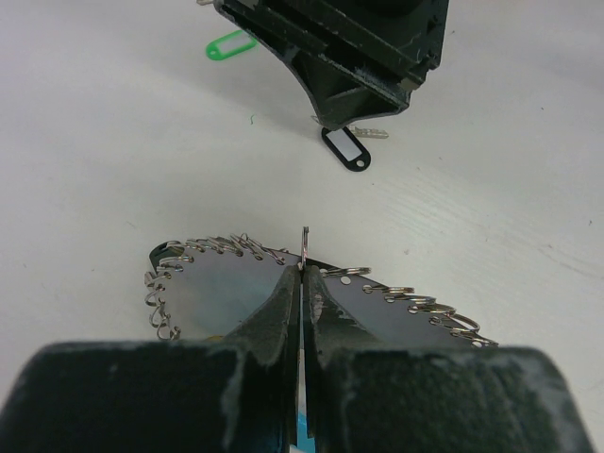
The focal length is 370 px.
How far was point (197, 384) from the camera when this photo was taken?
0.103 feet

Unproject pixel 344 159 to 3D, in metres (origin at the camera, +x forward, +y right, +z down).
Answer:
(0.281, 0.028, -0.051)

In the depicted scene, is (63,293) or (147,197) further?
(147,197)

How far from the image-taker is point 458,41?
336mm

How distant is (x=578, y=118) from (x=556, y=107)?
20 millimetres

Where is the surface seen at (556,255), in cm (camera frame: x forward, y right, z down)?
(25.6, 17.4, 2.1)

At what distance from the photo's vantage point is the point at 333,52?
160mm

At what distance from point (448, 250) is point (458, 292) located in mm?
29

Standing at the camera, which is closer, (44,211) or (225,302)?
(225,302)

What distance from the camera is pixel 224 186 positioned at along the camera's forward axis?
27.1 centimetres

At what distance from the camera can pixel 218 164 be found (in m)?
0.278

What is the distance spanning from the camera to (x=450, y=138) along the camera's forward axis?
0.293 meters

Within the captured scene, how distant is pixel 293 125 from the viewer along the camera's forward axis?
0.294 meters

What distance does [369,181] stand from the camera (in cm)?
27.5

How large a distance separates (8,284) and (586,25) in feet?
1.734

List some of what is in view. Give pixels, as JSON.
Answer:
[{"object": "keyring", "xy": [203, 249]}]

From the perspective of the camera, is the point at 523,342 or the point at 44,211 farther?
the point at 44,211

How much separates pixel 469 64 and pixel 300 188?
0.197 metres
